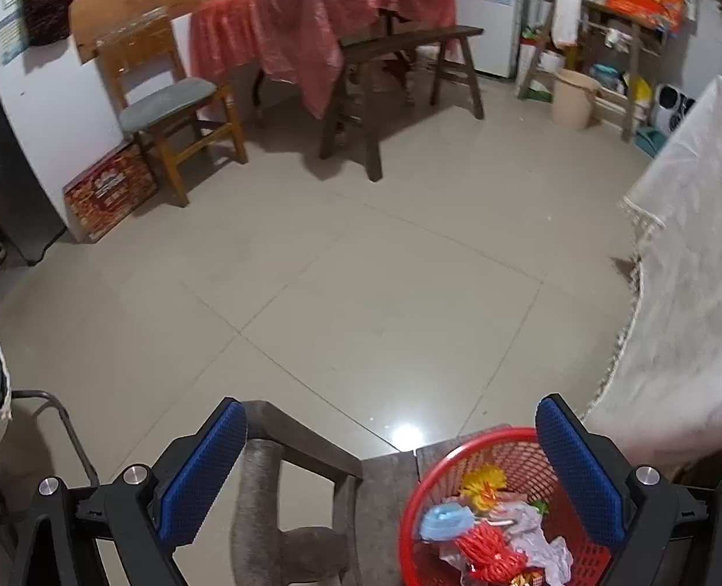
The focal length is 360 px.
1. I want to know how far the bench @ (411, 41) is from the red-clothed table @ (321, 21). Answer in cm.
41.9 cm
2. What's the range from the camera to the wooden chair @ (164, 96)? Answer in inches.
41.2 in
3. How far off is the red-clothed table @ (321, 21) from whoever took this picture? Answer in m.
0.841 m
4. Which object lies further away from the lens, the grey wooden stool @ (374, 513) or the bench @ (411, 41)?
The bench
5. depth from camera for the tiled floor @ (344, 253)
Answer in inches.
41.1 in
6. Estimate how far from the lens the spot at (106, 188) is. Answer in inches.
47.4 in
